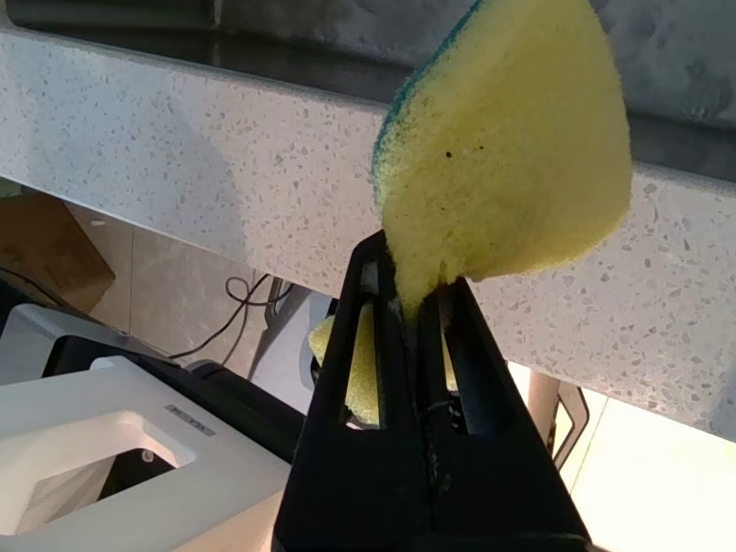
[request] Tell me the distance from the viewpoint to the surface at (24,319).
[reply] Around 0.447 m
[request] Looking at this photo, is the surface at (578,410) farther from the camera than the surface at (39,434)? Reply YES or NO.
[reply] YES
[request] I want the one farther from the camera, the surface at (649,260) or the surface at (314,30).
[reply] The surface at (314,30)
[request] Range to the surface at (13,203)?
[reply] Around 1.550 m
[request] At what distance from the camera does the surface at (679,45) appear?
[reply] Around 0.406 m
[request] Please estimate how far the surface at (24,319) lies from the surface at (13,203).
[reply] Around 1.325 m
